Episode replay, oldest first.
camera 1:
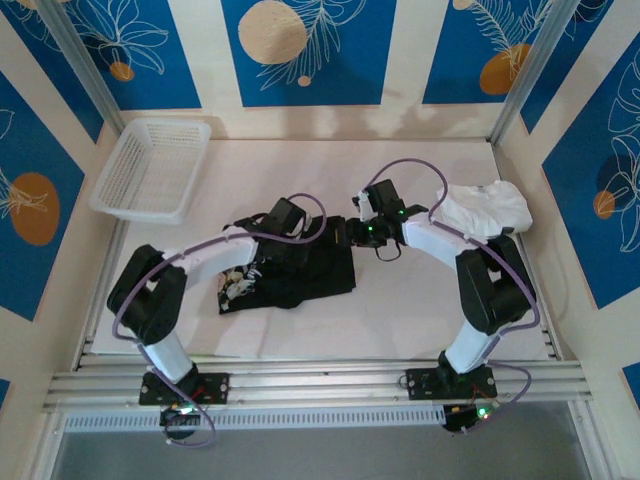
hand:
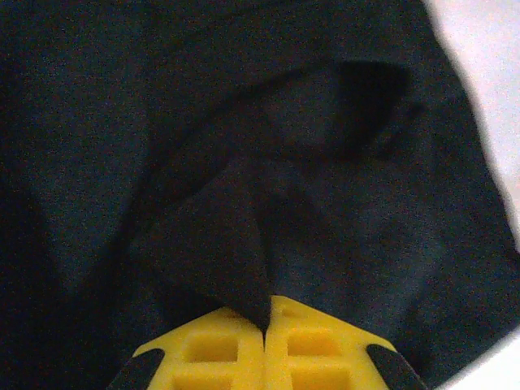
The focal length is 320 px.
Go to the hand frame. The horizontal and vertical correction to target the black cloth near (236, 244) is 9 millimeters left and 15 millimeters up.
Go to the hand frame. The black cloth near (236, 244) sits 99 millimeters from the camera.
